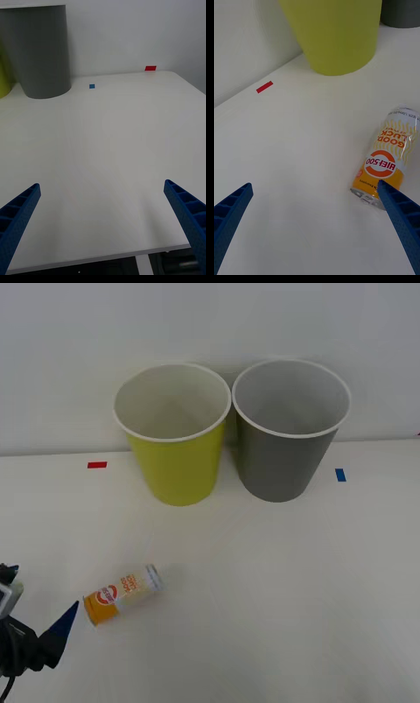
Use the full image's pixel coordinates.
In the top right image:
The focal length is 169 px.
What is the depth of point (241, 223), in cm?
26.5
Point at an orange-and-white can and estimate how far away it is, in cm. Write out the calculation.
Location: (388, 161)
Endpoints: (370, 147), (405, 164)
Apparent span = √((405 - 370)² + (164 - 147)²) = 39 px
True span ≈ 4.7 cm
Depth = focal length × true span / apparent span = 169 × 4.7 / 39 = 20.4 cm
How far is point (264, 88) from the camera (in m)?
0.423
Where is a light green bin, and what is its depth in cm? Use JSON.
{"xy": [333, 34], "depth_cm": 28.4}
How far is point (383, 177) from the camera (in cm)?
19.3
